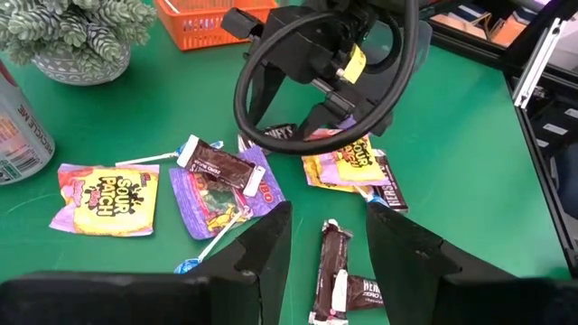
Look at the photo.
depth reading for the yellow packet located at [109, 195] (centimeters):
24
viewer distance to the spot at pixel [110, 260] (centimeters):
22
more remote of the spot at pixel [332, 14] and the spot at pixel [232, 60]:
spot at pixel [232, 60]
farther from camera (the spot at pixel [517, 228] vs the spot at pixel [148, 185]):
spot at pixel [517, 228]
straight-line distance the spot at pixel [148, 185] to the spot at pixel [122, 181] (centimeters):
2
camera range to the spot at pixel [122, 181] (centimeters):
25
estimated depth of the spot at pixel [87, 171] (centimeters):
25
